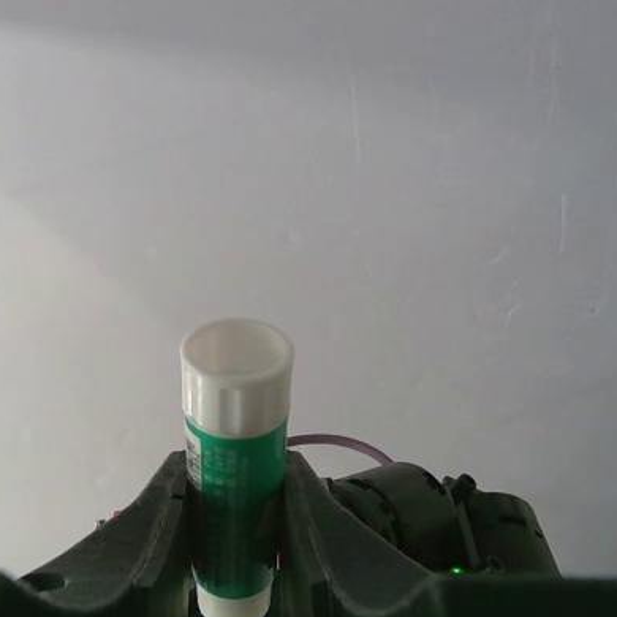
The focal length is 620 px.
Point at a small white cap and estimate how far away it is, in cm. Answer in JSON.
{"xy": [230, 614], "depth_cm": 13.5}
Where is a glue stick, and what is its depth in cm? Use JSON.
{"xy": [236, 361], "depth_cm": 10.5}
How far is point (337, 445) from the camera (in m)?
0.72
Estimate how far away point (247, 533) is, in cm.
12.2
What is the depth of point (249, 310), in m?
0.71
